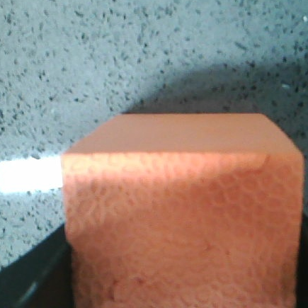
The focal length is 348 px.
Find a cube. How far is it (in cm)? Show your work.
Pixel: (182, 209)
Edge pixels: (64, 210), (302, 210)
Apparent size = 302 - 64 = 238 px
Actual size ≈ 5.8 cm
Depth = focal length · actual size / apparent size = 348 · 5.8 / 238 = 8.5 cm
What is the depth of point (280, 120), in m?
0.14
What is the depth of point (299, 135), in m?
0.14
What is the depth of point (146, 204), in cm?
8.6
